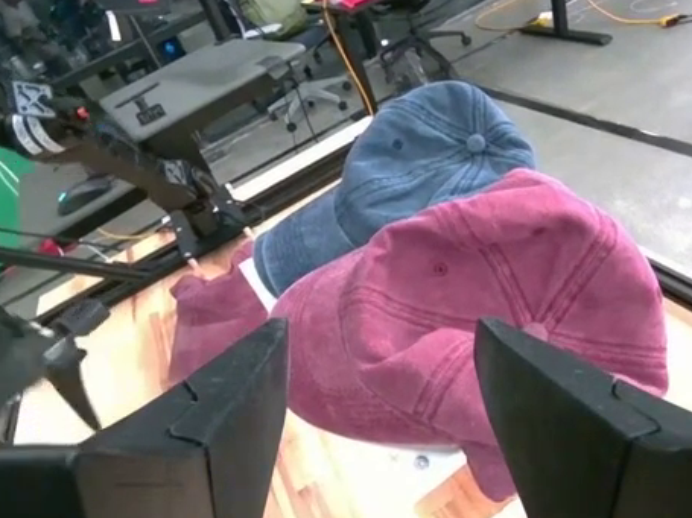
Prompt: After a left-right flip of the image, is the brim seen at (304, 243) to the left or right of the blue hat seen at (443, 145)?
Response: right

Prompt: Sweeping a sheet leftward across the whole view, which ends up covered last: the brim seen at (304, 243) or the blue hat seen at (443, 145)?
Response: the brim

